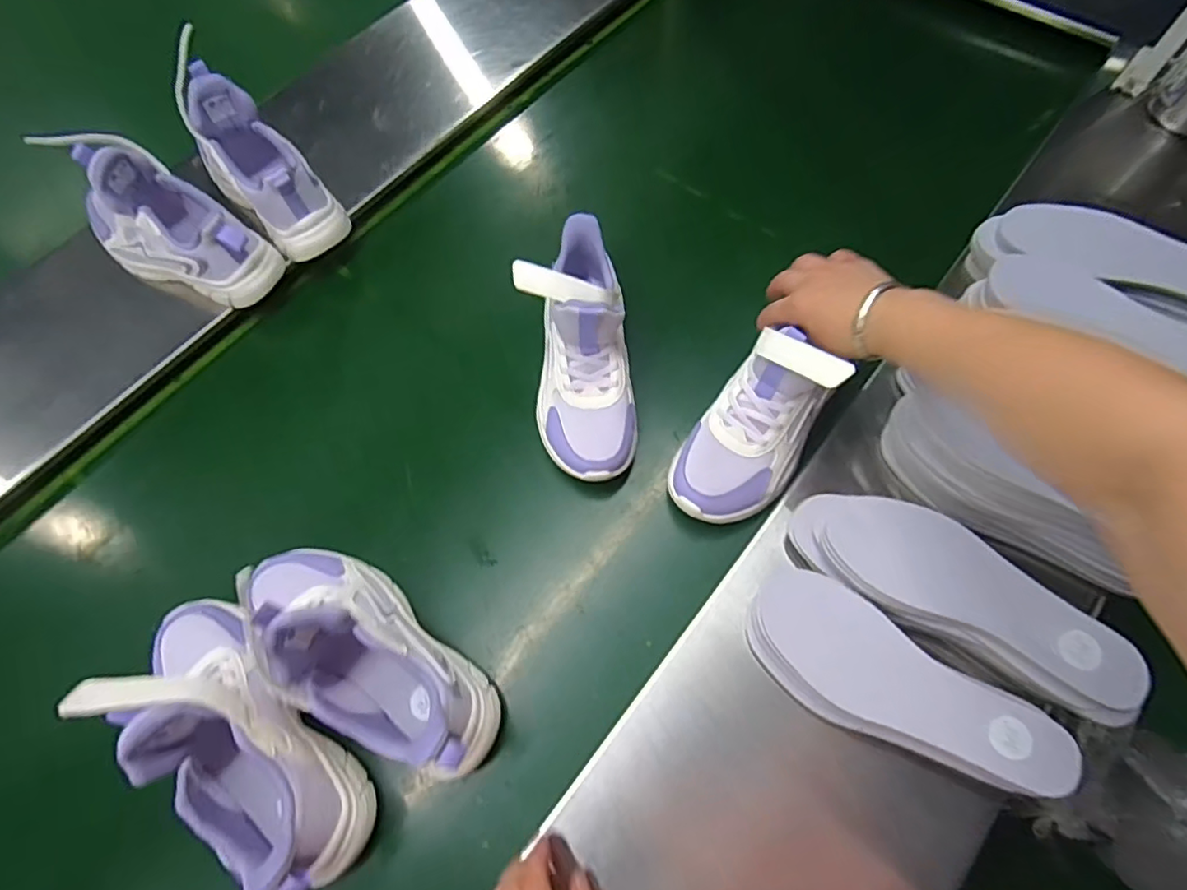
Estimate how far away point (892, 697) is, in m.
0.396
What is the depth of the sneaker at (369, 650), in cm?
43.7
